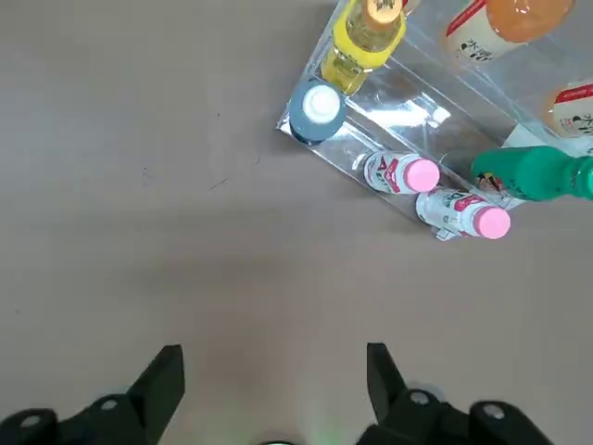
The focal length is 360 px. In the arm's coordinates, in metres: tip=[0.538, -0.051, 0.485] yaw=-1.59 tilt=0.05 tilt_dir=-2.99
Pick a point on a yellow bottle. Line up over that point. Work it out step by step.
Yellow bottle: at (369, 28)
Going straight down, the gripper lands at: (291, 211)
Offset right in the image ≈ 0.072 m
Offset up in the image ≈ 0.194 m
Image right, in the arm's axes = (cos(yaw), sin(yaw)) = (cos(-1.59), sin(-1.59)) = (-0.019, -1.000)
Image up, in the arm's axes = (-sin(yaw), cos(yaw)) = (1.000, -0.019)
Move = offset right × image right + offset up × image up = 0.072 × (-0.019, -1.000) + 0.194 × (1.000, -0.019) = (0.193, -0.076) m
Target = tip + move = (0.538, -0.051) + (0.193, -0.076) = (0.731, -0.127) m
Distance to move = √(0.193² + (-0.076)²) = 0.207 m
Lined up before moving (within 0.02 m)? 0.207 ≥ 0.02, so no
